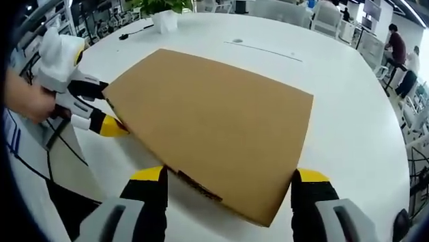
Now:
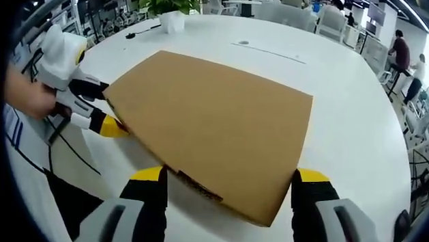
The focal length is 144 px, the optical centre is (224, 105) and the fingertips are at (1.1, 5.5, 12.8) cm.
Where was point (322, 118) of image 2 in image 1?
[321, 118]
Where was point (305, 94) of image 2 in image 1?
[305, 93]
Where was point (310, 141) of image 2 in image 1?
[310, 140]
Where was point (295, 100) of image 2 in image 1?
[295, 99]
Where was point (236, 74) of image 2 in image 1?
[235, 72]
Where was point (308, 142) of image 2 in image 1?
[308, 142]
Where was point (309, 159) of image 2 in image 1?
[308, 159]
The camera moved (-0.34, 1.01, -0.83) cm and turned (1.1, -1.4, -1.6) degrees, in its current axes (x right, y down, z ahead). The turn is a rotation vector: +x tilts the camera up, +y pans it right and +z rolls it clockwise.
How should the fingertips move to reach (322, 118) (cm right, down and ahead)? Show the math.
In image 1: (321, 118)
Lens distortion: too large to triangulate
Estimated depth ≈ 25.6 cm
Right of the camera ≈ 21.1 cm
Down from the camera ≈ 2.7 cm
Offset = (right, down, depth) - fingertips = (21.1, 2.7, 25.6) - (1.1, 5.5, 12.8) = (20.0, -2.8, 12.8) cm
Is that point where the fingertips would close? no
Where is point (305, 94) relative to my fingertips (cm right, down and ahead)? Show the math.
In image 1: (305, 93)
Lens distortion: too large to triangulate
Estimated depth ≈ 15.3 cm
Right of the camera ≈ 9.7 cm
Down from the camera ≈ -1.3 cm
Offset = (right, down, depth) - fingertips = (9.7, -1.3, 15.3) - (1.1, 5.5, 12.8) = (8.6, -6.8, 2.5) cm
Is that point where the fingertips would close? no
